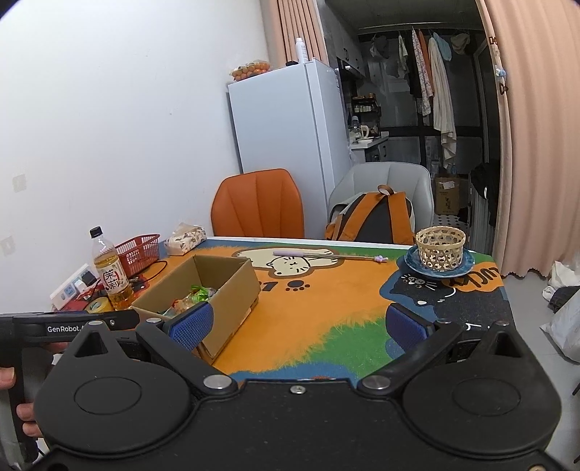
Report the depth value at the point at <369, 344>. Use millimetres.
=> 394 millimetres
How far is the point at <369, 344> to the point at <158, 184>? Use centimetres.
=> 105.0 centimetres
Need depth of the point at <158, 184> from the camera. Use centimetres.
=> 105.0 centimetres
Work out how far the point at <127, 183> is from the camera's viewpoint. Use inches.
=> 35.8 inches
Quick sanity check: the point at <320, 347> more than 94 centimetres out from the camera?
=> no
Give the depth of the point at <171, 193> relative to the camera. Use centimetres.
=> 111.6 centimetres
